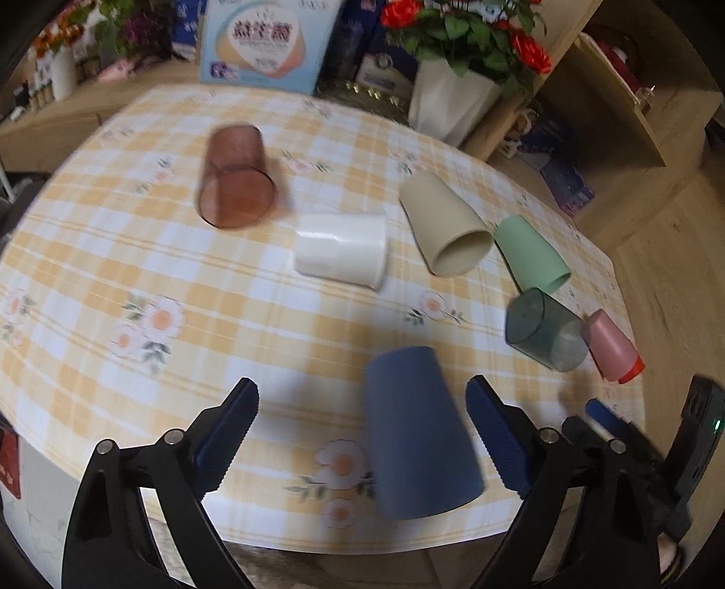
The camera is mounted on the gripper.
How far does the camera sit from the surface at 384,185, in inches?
13.0 inches.
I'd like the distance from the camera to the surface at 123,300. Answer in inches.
6.6 inches.
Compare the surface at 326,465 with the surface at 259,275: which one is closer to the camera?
The surface at 326,465.
